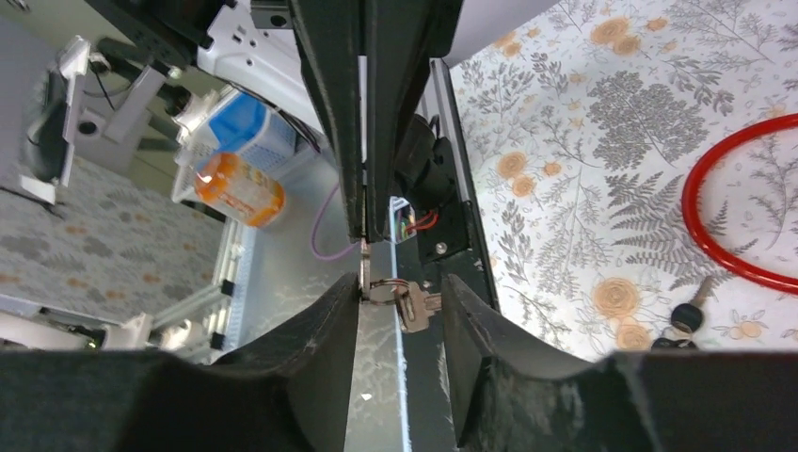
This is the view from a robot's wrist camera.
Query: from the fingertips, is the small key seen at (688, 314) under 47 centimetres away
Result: yes
